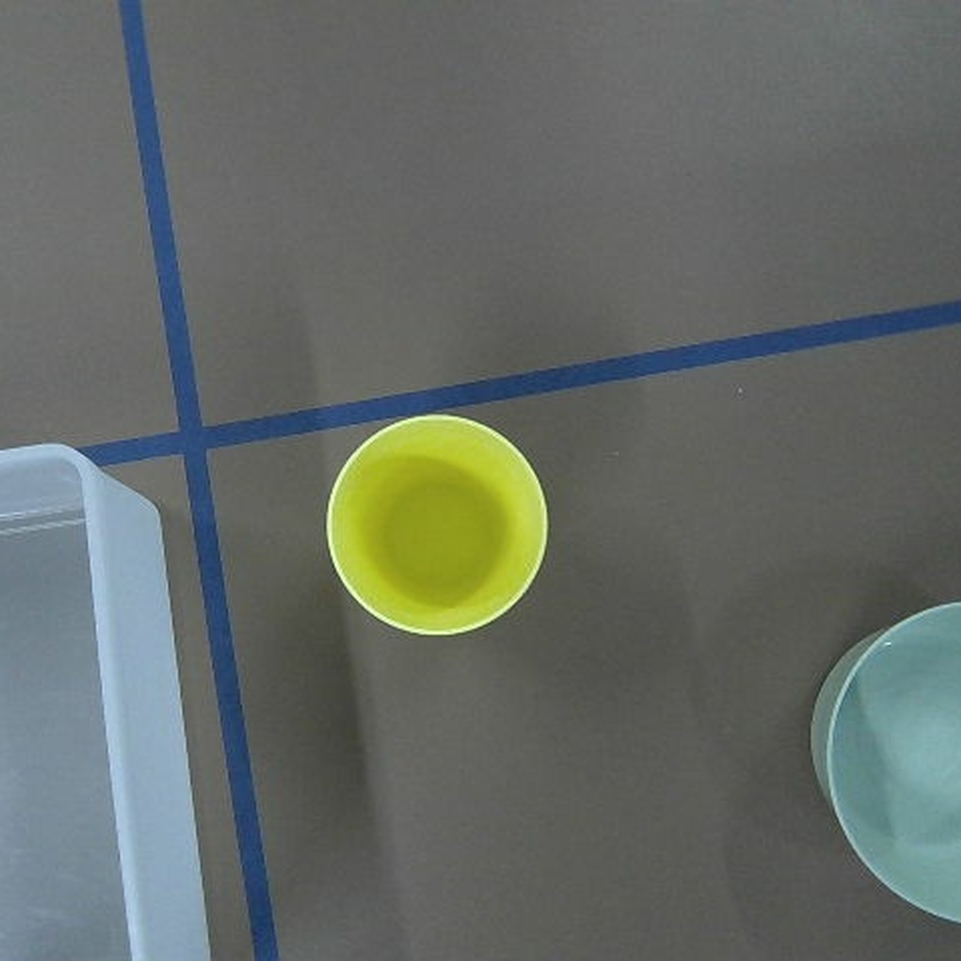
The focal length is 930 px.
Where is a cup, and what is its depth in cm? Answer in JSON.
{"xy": [435, 515], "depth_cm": 40.4}
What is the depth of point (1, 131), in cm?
42.8
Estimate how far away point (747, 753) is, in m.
0.396
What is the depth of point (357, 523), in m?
0.365
